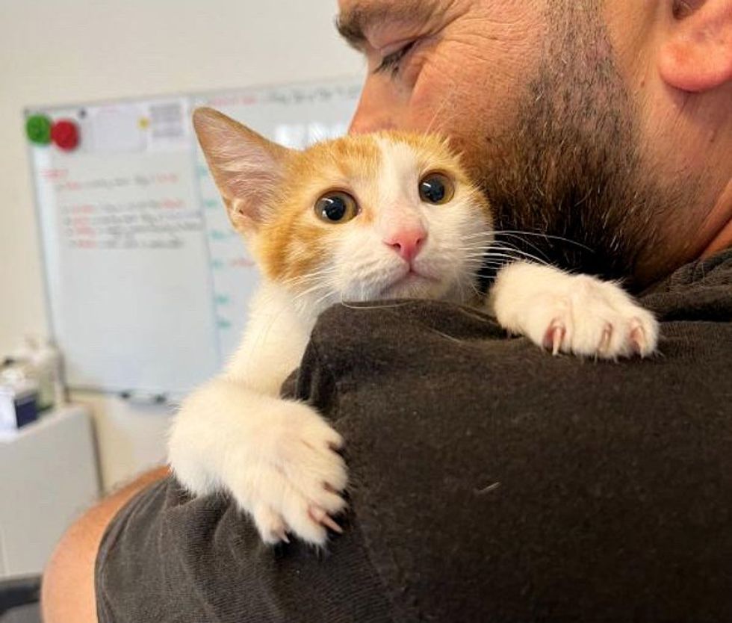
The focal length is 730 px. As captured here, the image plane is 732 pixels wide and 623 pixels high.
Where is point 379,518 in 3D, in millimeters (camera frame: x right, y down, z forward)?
(10, 151, 537)

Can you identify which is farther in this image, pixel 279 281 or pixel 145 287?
pixel 145 287

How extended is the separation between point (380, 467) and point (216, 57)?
6.59 ft

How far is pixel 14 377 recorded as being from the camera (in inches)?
96.8

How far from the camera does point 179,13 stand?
2309 mm

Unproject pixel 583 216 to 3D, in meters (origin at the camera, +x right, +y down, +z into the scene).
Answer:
(0.30, -0.13, 1.00)

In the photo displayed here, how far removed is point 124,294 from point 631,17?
6.66 feet

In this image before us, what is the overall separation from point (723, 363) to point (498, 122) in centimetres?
59

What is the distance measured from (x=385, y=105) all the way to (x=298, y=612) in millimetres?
921

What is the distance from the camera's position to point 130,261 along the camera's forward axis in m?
2.54

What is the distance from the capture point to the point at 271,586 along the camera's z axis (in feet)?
1.92

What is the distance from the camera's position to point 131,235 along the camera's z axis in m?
2.51

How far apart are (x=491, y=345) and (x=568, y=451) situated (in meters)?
0.12

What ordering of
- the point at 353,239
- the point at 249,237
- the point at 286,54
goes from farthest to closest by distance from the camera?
the point at 286,54
the point at 249,237
the point at 353,239

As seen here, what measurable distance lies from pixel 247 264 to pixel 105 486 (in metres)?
1.06

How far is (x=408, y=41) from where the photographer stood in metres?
1.18

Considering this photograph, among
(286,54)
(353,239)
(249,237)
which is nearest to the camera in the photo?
(353,239)

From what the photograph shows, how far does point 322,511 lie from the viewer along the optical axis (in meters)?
0.56

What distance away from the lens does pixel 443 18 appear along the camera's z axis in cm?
112

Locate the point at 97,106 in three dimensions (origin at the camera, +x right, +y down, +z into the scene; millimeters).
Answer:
(-904, -690, 2465)

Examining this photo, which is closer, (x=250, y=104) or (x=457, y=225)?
(x=457, y=225)

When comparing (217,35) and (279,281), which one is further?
(217,35)

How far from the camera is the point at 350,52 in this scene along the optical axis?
2.14 metres
